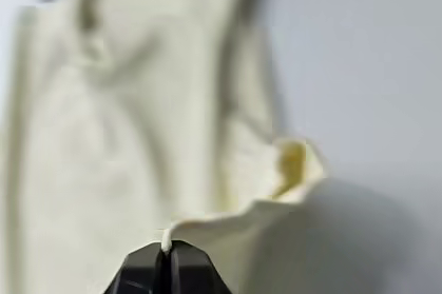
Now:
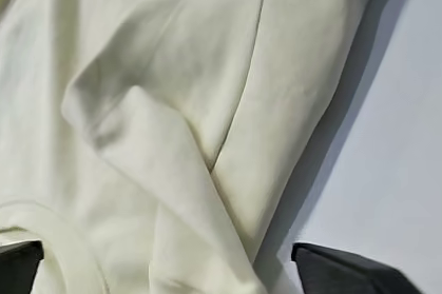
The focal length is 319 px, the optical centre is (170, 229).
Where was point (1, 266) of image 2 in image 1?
on the gripper
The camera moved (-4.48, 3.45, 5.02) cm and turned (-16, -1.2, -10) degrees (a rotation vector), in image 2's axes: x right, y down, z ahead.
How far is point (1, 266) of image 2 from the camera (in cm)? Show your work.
In image 1: it moves with the camera, so can't triangulate
Depth ≈ 7.9 cm
